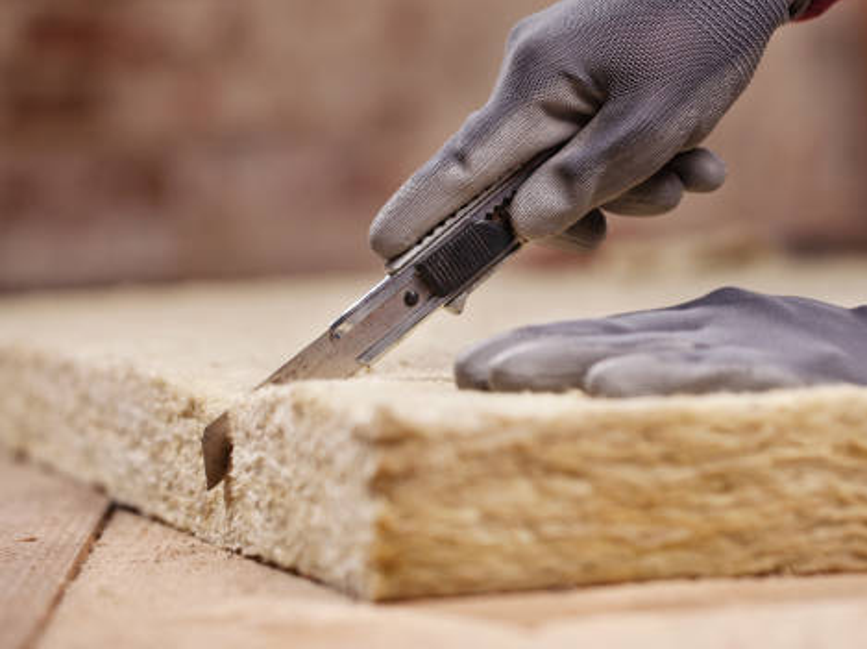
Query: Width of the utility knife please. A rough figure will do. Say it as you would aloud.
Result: Two centimetres.
